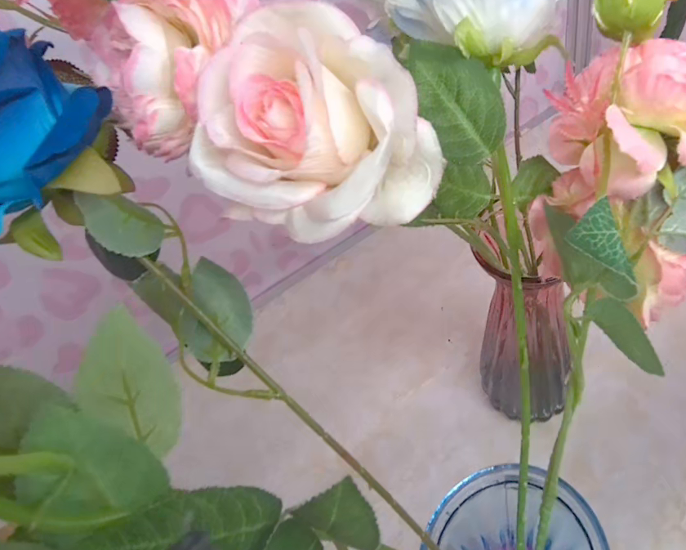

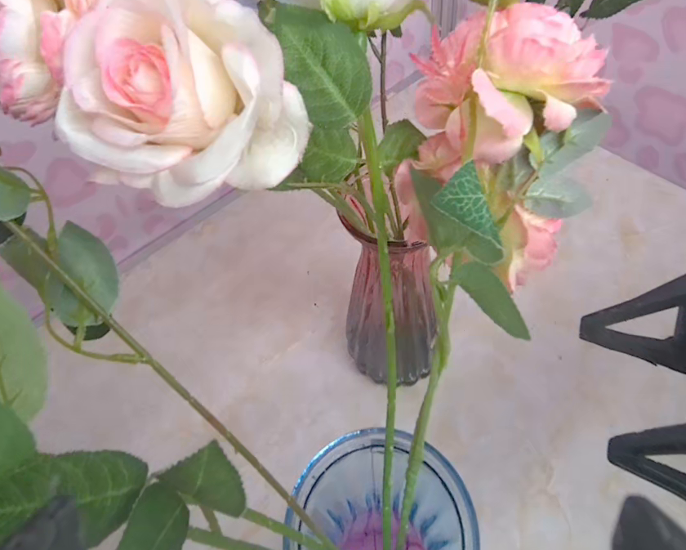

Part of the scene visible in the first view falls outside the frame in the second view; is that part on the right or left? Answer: Left
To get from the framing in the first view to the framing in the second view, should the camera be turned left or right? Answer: Right
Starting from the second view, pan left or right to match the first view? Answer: Left
